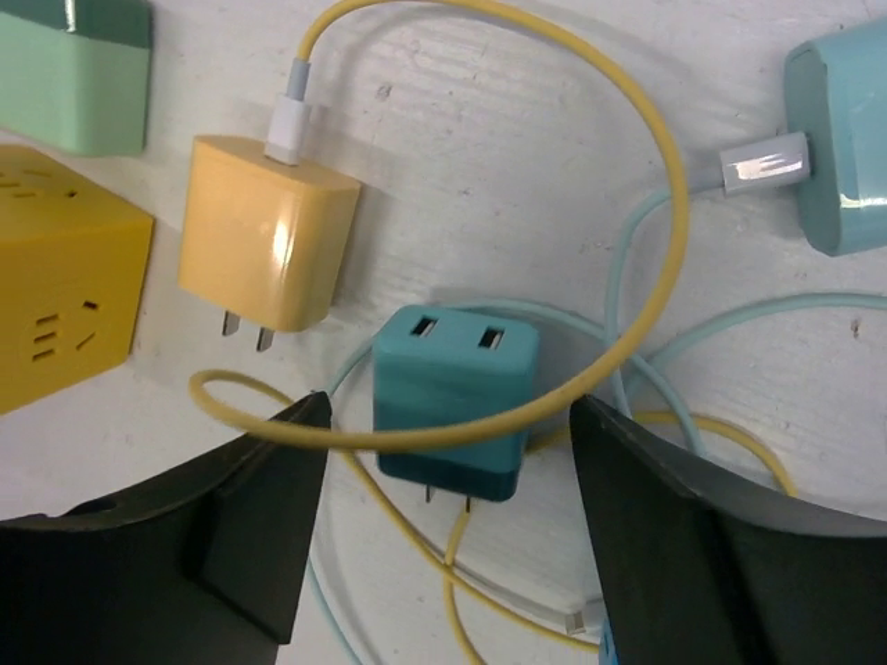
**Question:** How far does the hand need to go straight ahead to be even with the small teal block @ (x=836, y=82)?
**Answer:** 0.022 metres.

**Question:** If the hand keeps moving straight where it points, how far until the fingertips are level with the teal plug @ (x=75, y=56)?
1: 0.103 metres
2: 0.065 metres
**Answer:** 2

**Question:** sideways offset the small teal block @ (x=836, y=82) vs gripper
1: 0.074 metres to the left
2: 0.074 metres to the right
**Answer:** 2

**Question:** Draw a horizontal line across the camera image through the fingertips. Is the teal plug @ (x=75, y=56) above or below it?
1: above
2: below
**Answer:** 1

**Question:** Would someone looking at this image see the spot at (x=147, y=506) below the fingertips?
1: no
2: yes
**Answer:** 2

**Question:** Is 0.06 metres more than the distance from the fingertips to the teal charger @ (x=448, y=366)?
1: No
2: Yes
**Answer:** 2

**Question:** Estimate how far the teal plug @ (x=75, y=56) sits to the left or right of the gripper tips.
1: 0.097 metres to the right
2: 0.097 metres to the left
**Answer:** 2

